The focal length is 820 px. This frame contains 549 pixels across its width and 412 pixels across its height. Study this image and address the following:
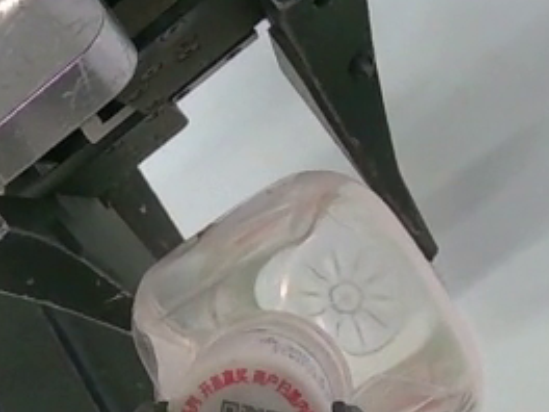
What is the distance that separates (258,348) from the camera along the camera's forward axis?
136 millimetres

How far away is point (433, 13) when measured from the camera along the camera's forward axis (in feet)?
1.510

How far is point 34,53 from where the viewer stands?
0.120 m

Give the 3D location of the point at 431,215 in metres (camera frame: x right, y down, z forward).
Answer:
(0.082, 0.006, 0.433)

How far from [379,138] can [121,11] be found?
0.268 feet

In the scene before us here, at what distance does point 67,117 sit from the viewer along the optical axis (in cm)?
13.0

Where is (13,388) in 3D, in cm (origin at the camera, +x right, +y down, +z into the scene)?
(-15.5, 10.7, 46.8)

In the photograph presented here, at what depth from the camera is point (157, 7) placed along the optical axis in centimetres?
17.3

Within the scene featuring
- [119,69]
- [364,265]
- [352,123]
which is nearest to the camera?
[119,69]

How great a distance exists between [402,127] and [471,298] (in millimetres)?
100

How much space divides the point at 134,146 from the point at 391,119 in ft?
0.782

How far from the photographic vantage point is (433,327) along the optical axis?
0.198m

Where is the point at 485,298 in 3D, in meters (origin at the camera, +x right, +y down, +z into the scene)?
(0.108, 0.047, 0.414)

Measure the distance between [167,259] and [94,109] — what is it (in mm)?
84

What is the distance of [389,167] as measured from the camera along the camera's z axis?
9.08 inches

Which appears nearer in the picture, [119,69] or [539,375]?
[119,69]

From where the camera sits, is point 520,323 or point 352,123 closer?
point 352,123

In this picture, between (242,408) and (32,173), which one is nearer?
(242,408)

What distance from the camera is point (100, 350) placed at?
46.1cm

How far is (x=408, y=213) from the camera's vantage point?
0.242 metres

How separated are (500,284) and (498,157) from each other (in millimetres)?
66

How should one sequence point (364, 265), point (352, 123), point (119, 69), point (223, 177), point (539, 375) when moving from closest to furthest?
1. point (119, 69)
2. point (364, 265)
3. point (352, 123)
4. point (539, 375)
5. point (223, 177)

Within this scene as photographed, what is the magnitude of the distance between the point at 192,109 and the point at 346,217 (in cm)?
30.4
